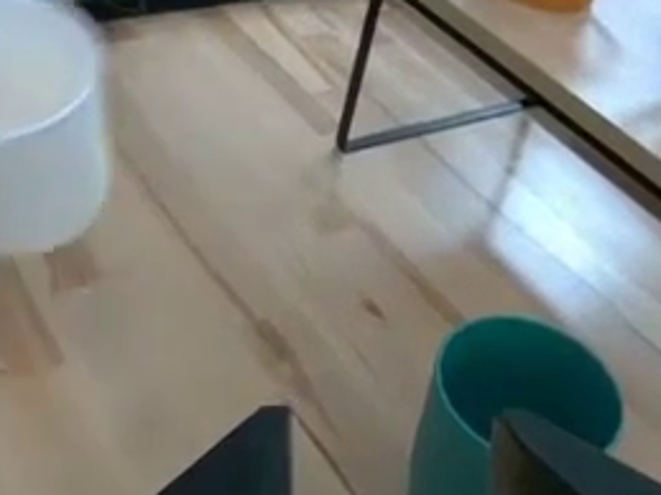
Query: Report the depth value at the point at column 348, row 488. I need it in meters. Roughly is fine.
Result: 0.40
Query: Report the depth value at the point at column 297, row 16. I need it in meters. Roughly is fine.
Result: 0.76
Query: Report the depth value at the point at column 570, row 47. I need it in meters. Roughly is fine.
Result: 0.47
Query: Report the depth value at the point at column 246, row 243. I need it in meters. Roughly is fine.
Result: 0.52
Query: Report the depth value at the point at column 144, row 447. I need it in meters. Roughly is fine.
Result: 0.40
Query: Report the depth value at the point at column 312, row 93. I need it in meters. Roughly is fine.
Result: 0.67
